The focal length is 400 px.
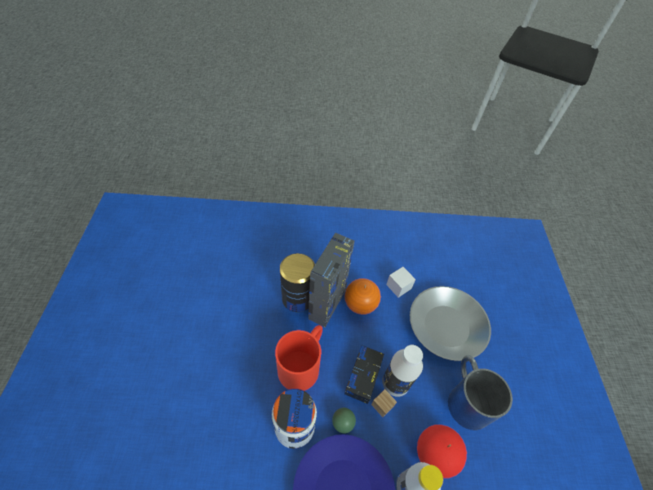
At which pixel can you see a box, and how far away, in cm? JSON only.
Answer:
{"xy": [364, 374], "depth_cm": 71.3}

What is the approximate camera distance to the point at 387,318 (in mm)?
815

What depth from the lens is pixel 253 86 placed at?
8.311ft

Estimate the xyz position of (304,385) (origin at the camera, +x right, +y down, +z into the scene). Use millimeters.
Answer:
(-38, 247, 698)

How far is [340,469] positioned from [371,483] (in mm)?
53

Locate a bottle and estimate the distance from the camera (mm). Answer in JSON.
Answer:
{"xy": [403, 371], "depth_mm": 640}

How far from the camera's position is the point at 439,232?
0.96 meters

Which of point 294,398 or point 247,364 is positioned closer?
point 294,398

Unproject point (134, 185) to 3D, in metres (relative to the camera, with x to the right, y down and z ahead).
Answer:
(-0.951, -0.293, 1.968)

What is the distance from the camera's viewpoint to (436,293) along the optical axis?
835mm

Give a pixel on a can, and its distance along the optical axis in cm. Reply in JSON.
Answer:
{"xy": [295, 281], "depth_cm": 71.5}

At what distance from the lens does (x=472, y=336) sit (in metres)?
0.79

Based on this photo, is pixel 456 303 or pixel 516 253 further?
pixel 516 253

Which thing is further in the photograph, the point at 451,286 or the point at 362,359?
the point at 451,286

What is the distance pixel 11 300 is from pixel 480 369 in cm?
174.5

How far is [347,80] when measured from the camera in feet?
8.66

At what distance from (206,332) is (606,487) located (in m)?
0.74

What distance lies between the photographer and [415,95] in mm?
2575

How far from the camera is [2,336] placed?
4.849 ft

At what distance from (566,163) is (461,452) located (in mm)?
2154
